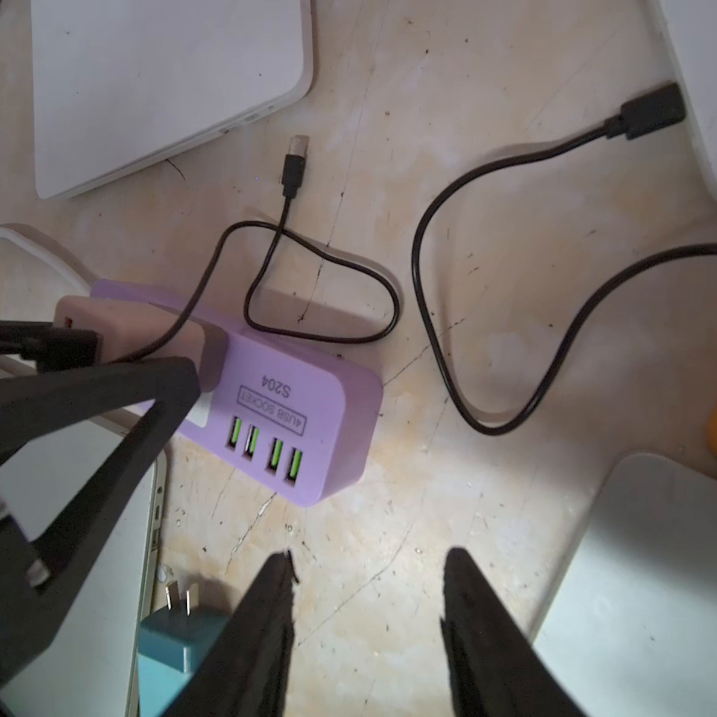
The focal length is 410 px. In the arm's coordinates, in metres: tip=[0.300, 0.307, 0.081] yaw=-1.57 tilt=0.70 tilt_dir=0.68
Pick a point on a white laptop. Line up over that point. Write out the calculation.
White laptop: at (151, 73)
Spot straight below the gripper: (447, 507)
Error right in the image ~ -0.149 m
Error up in the image ~ 0.194 m
Image right, in the arm's axes = (cos(yaw), sin(yaw)) = (cos(-1.57), sin(-1.57)) = (0.001, -1.000)
Image up, in the arm's axes = (-sin(yaw), cos(yaw)) = (1.000, 0.001)
Move = error right * image right + error up * image up = -0.149 * (0.001, -1.000) + 0.194 * (1.000, 0.001) = (0.194, 0.149) m
Target = tip + move = (0.300, 0.307) + (0.194, 0.149) = (0.494, 0.456) m
Length of the move = sqrt(0.194**2 + 0.149**2) = 0.245 m
Lined up before the move (within 0.02 m)? 0.245 >= 0.02, so no
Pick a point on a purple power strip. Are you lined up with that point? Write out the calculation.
Purple power strip: at (300, 395)
Spot straight below the gripper: (447, 507)
Error right in the image ~ -0.045 m
Error up in the image ~ 0.040 m
Image right, in the arm's axes = (cos(yaw), sin(yaw)) = (cos(-1.57), sin(-1.57)) = (0.001, -1.000)
Image up, in the arm's axes = (-sin(yaw), cos(yaw)) = (1.000, 0.001)
Move = error right * image right + error up * image up = -0.045 * (0.001, -1.000) + 0.040 * (1.000, 0.001) = (0.040, 0.045) m
Target = tip + move = (0.300, 0.307) + (0.040, 0.045) = (0.340, 0.352) m
Length of the move = sqrt(0.040**2 + 0.045**2) = 0.060 m
Lined up (within 0.02 m)? 0.060 >= 0.02, so no
